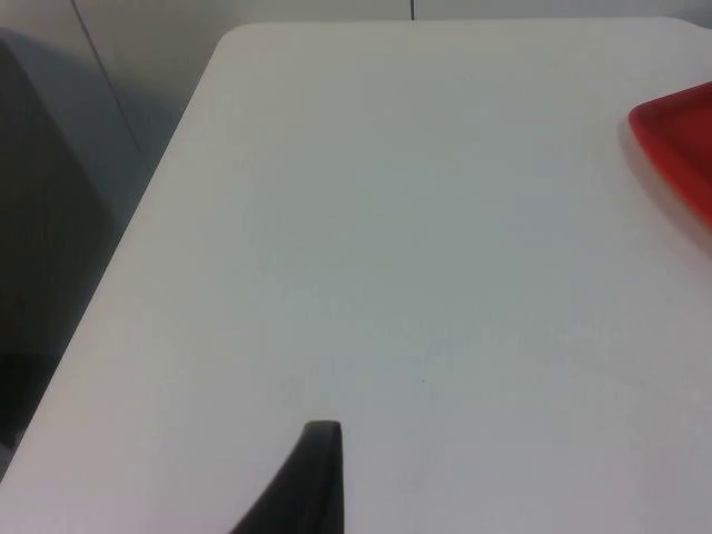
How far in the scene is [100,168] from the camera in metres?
1.003

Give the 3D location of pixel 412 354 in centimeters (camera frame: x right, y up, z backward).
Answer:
(3.6, -5.2, -47.1)

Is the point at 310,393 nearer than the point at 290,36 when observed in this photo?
Yes

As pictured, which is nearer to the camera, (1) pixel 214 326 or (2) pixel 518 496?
(2) pixel 518 496

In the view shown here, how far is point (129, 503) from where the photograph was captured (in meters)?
0.420

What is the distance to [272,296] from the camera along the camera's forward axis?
517 millimetres

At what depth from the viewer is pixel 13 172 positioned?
92.5 cm

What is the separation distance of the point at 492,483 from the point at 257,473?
0.470ft

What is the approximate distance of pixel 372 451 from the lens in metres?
0.428

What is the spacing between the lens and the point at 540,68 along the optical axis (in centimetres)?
67.4

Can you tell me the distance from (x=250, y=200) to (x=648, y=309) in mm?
327

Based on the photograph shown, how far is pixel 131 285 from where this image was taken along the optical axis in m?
0.538

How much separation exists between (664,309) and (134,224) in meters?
0.423

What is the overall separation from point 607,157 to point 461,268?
176mm

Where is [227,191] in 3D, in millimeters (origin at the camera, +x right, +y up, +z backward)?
(-116, 77, -599)

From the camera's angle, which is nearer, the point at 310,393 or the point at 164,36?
the point at 310,393

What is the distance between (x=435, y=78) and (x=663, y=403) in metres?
0.390

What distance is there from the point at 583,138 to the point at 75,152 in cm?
71.6

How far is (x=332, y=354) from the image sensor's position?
0.477m

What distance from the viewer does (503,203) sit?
0.558m

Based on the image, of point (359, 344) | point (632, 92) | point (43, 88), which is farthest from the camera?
point (43, 88)

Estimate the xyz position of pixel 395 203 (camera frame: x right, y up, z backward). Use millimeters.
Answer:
(29, 64, -571)

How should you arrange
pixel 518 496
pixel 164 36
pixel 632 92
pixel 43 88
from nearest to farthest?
pixel 518 496 → pixel 632 92 → pixel 164 36 → pixel 43 88
